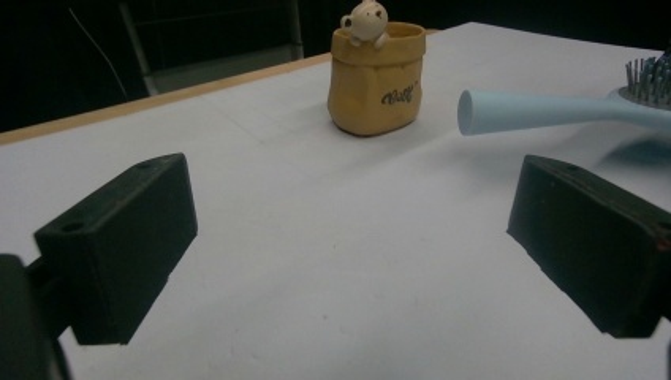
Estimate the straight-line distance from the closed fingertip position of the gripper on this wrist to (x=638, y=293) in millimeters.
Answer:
72

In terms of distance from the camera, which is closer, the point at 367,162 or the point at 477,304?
the point at 477,304

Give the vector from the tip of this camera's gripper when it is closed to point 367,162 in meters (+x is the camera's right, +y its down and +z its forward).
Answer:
(0.020, -0.017, 0.156)

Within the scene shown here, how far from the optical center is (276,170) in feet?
0.852

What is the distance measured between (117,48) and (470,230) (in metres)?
1.631

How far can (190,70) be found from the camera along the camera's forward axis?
160.8 centimetres

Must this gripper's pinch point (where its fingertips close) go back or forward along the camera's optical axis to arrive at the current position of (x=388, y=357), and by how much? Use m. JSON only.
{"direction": "forward", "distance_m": 0.032}

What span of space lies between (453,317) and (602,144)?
22.0cm

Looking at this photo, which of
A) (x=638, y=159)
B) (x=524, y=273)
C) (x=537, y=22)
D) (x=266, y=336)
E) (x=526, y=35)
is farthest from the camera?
(x=537, y=22)

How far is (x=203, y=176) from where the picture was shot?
255mm

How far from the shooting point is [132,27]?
1.354 metres

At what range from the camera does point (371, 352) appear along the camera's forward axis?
0.466 ft

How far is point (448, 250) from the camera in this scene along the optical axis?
0.611 ft

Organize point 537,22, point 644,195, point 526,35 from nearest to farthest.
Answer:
point 644,195 < point 526,35 < point 537,22

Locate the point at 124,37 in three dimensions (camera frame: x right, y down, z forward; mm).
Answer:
(-852, -618, 1370)

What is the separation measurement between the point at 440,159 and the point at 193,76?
1.645m

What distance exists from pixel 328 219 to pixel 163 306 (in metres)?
0.099

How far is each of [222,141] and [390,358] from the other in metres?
0.229

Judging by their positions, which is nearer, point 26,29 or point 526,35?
point 526,35

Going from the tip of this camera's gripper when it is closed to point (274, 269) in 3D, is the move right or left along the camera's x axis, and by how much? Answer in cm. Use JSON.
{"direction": "left", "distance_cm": 3.7}

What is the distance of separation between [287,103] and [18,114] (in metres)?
1.511

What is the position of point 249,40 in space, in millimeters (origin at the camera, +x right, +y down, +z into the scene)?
(-431, -746, 1697)

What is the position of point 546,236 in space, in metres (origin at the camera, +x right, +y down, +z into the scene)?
(0.049, 0.011, 0.079)

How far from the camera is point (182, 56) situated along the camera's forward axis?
5.120 ft

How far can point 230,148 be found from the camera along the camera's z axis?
0.290m

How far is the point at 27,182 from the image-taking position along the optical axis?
0.255 metres

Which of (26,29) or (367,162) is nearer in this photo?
(367,162)
